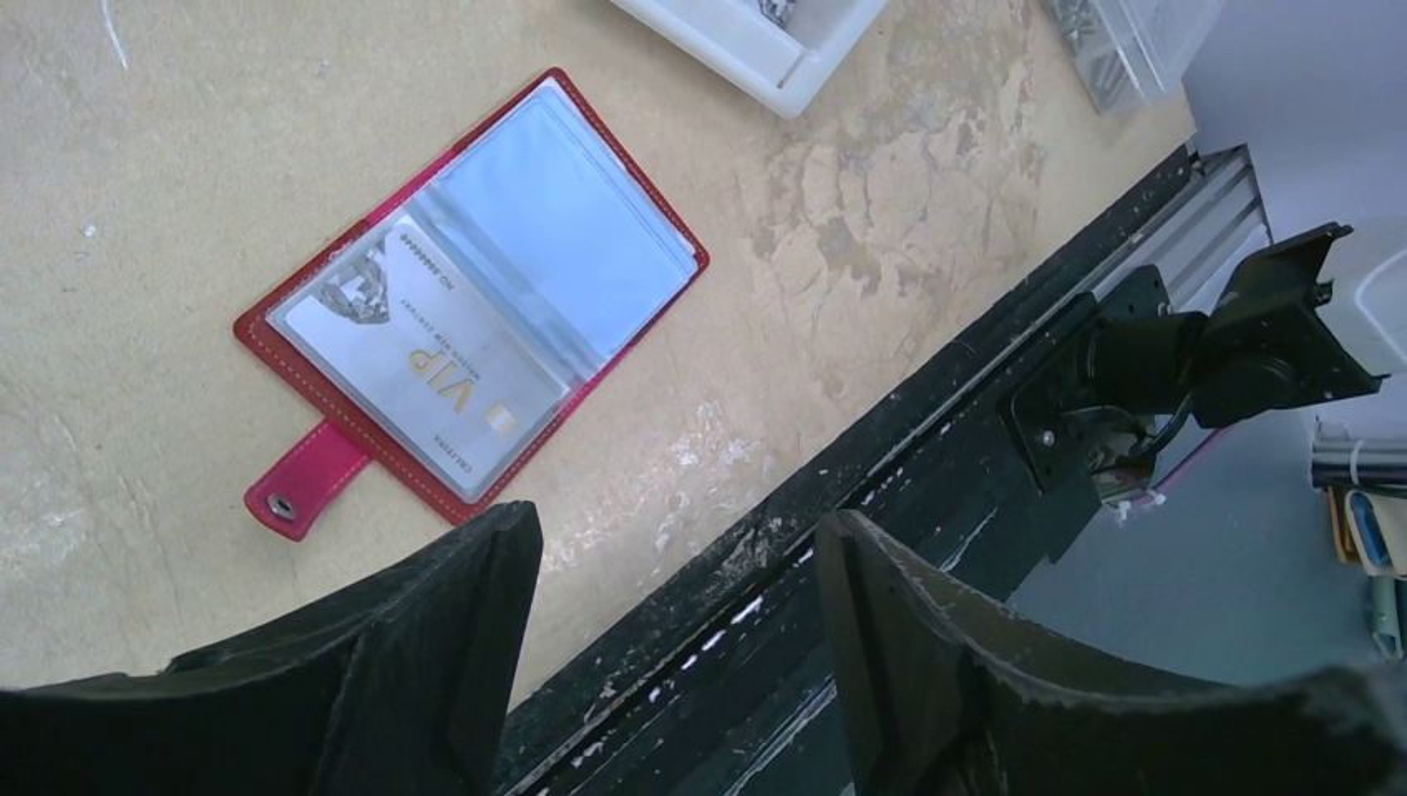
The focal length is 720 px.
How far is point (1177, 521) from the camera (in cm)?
52.8
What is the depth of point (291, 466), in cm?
23.3
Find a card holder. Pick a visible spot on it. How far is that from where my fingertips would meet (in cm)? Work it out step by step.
Where the fingertips would meet: at (675, 521), depth ≈ 14.8 cm
Card holder: at (447, 330), depth ≈ 26.0 cm
Ahead = object depth − fingertip depth = 26.0 − 14.8 = 11.2 cm
Right of the fingertips ≈ -9.0 cm
Down from the fingertips ≈ -5.1 cm
Straight-line distance = √(ahead² + right² + down²) = √(11.2² + (-9.0)² + (-5.1)²) = 15.2 cm
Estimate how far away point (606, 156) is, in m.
0.288
